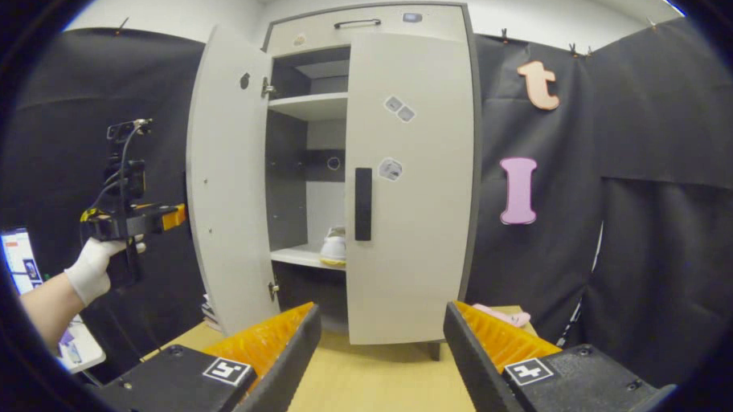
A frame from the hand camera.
Along the camera's viewing axis, the spot at (x=211, y=107) is 39 cm out.
Along the camera's viewing axis, the spot at (x=347, y=224) is 50 cm out.
Along the camera's viewing axis, the spot at (x=295, y=124) is 75 cm out.
Along the camera's viewing axis, the spot at (x=296, y=82) is 69 cm out.
